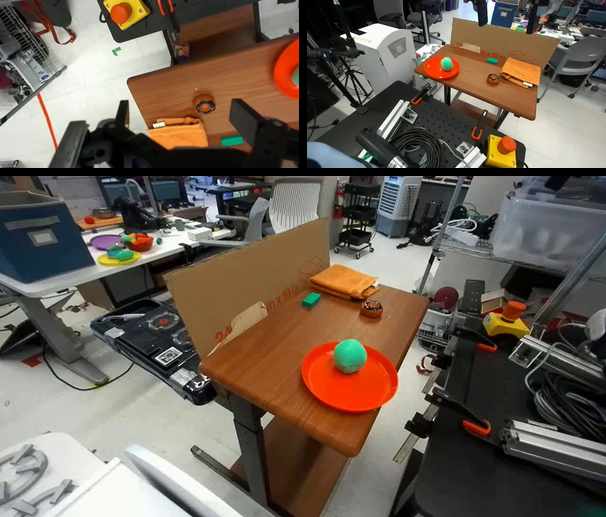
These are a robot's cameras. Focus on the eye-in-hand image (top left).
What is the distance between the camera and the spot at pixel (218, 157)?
approx. 90 mm
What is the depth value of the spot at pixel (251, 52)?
approx. 465 mm
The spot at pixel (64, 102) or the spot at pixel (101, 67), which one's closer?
the spot at pixel (101, 67)
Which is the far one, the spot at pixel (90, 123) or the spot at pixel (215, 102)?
the spot at pixel (90, 123)
